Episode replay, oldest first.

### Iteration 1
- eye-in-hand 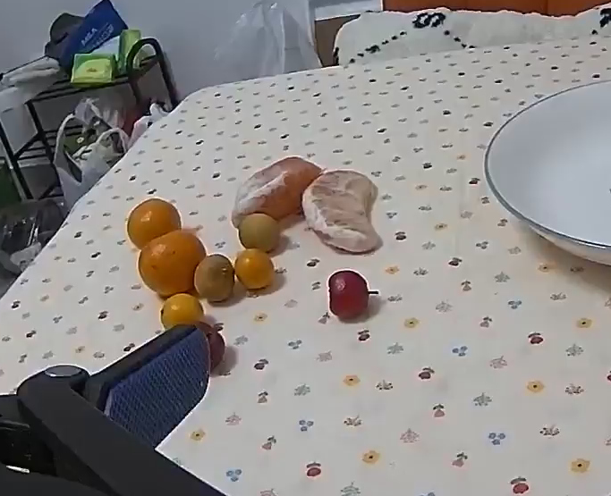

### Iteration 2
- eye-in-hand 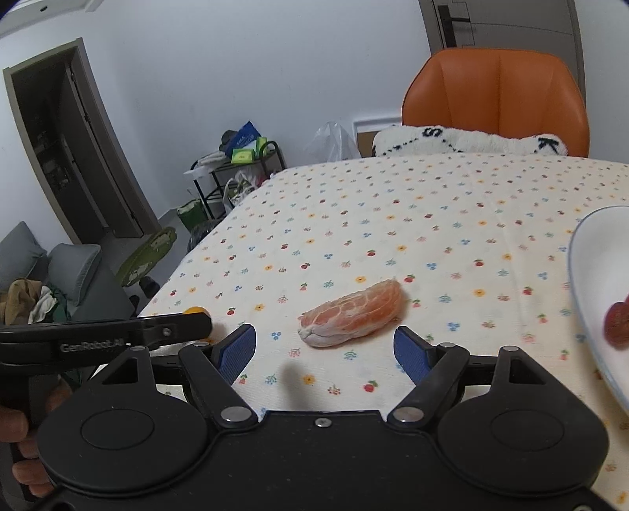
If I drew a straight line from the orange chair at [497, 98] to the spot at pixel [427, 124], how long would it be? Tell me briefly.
roughly 0.20 m

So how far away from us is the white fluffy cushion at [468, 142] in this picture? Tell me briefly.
It's about 0.56 m away.

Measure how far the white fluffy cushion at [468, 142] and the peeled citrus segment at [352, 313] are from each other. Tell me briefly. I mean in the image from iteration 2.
I'd say 0.57 m.

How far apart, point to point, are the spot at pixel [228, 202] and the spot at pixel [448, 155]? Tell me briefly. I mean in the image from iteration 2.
roughly 1.57 m

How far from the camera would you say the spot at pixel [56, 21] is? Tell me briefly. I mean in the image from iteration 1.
It's about 2.06 m away.

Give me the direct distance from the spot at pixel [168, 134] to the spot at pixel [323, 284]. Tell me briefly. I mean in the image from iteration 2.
2.36 m or so.

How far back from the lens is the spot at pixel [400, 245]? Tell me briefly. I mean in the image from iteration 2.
The spot at pixel [400, 245] sits about 0.25 m away.

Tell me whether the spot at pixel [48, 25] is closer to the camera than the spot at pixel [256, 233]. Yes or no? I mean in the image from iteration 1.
No

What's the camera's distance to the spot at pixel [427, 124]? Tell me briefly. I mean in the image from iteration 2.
The depth is 0.65 m.

